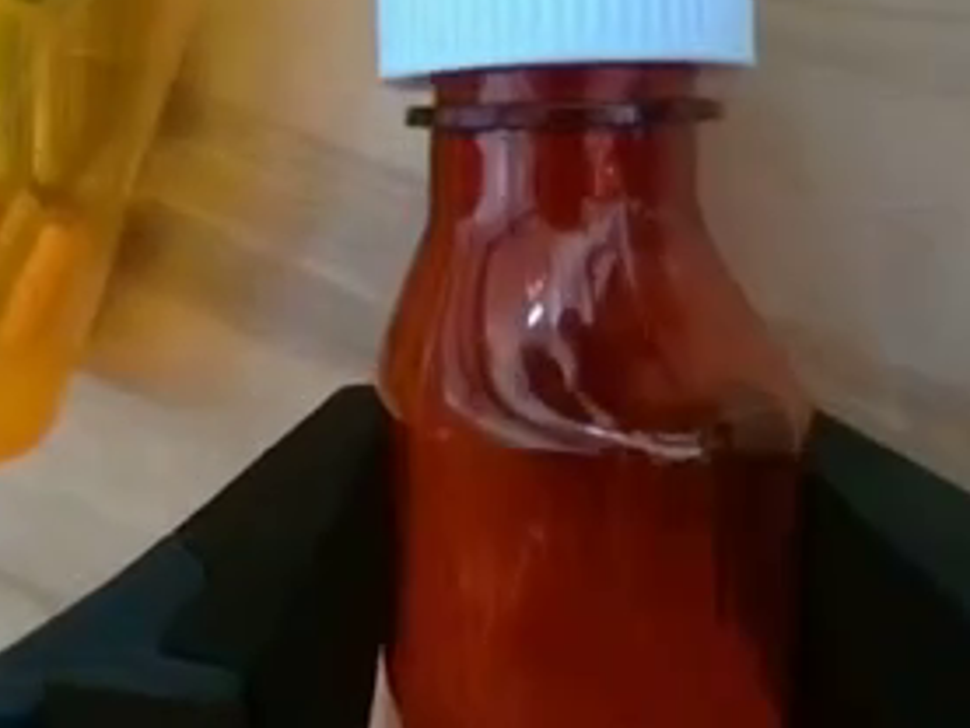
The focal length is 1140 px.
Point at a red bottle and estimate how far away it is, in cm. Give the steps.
Position in the image: (590, 397)
Opposite edges: (389, 329), (761, 326)
Size in the image = sqrt((761 - 389)^2 + (329 - 326)^2) = 372 px
Actual size: about 2.6 cm
Depth = focal length * actual size / size in the image = 1140 * 2.6 / 372 = 8.0 cm
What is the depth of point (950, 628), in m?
0.065
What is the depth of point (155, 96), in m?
0.110
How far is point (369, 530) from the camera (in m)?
0.085
